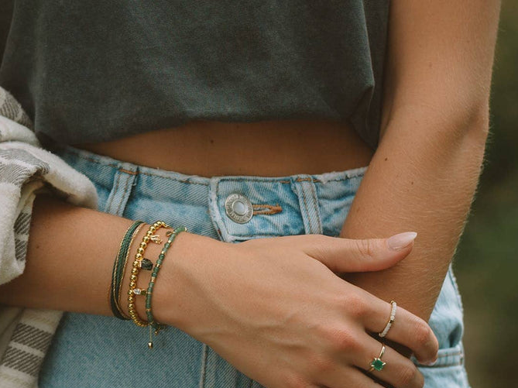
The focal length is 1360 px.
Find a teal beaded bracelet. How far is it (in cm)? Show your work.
Location: (152, 285)
Endpoints: (147, 345), (178, 226)
Size in the image = sqrt((178 - 147)**2 + (345 - 226)**2) = 123 px
True size ~ 7.1 cm
Depth = focal length * true size / size in the image = 1360 * 7.1 / 123 = 78.5 cm
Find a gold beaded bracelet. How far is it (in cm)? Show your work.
Location: (138, 267)
Endpoints: (131, 318), (156, 221)
Size in the image = sqrt((156 - 131)**2 + (318 - 221)**2) = 100 px
True size ~ 5.8 cm
Depth = focal length * true size / size in the image = 1360 * 5.8 / 100 = 78.9 cm
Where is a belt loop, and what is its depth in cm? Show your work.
Location: (307, 203)
Endpoints: (300, 175), (315, 233)
Size in the image = sqrt((315 - 300)**2 + (233 - 175)**2) = 60 px
True size ~ 3.6 cm
Depth = focal length * true size / size in the image = 1360 * 3.6 / 60 = 81.6 cm
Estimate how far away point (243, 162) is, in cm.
83.0
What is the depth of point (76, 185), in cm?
81.1
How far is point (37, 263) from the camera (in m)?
0.815
